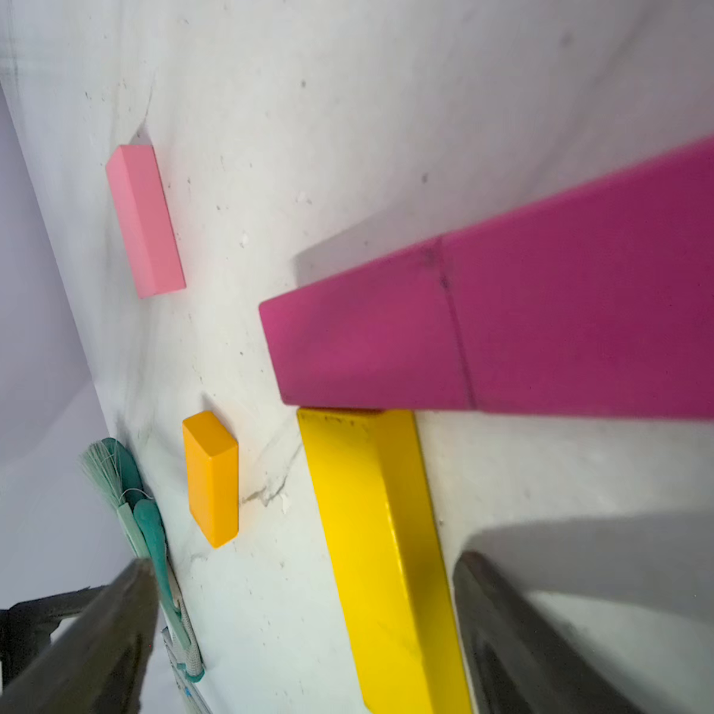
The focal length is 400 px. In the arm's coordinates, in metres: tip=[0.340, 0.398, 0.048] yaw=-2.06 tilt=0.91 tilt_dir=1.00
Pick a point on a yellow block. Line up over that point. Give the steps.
Yellow block: pixel (381, 556)
Where the gripper would land: (363, 536)
Offset right in the image ≈ 0.006 m
Offset up in the image ≈ -0.001 m
Image right, in the arm's axes = (cos(yaw), sin(yaw)) = (cos(-2.06), sin(-2.06)) = (-0.470, -0.883)
Image up, in the arm's axes = (-sin(yaw), cos(yaw)) = (0.883, -0.470)
Move = offset right × image right + offset up × image up = 0.006 × (-0.470, -0.883) + (-0.001) × (0.883, -0.470) = (-0.004, -0.005) m
New position = tip + move = (0.340, 0.398) + (-0.004, -0.005) = (0.336, 0.393) m
Length of the move = √((-0.004)² + (-0.005)²) = 0.006 m
Lined up before moving (within 0.02 m)? 0.006 < 0.02, so yes
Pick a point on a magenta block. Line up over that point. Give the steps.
Magenta block: pixel (604, 321)
Where the gripper would land: (363, 536)
Offset right in the image ≈ 0.039 m
Offset up in the image ≈ 0.066 m
Image right, in the arm's axes = (cos(yaw), sin(yaw)) = (cos(-2.06), sin(-2.06)) = (-0.470, -0.883)
Image up, in the arm's axes = (-sin(yaw), cos(yaw)) = (0.883, -0.470)
Move = offset right × image right + offset up × image up = 0.039 × (-0.470, -0.883) + 0.066 × (0.883, -0.470) = (0.040, -0.065) m
New position = tip + move = (0.340, 0.398) + (0.040, -0.065) = (0.380, 0.333) m
Length of the move = √(0.040² + (-0.065)²) = 0.076 m
Lined up before moving (within 0.02 m)? 0.076 ≥ 0.02, so no
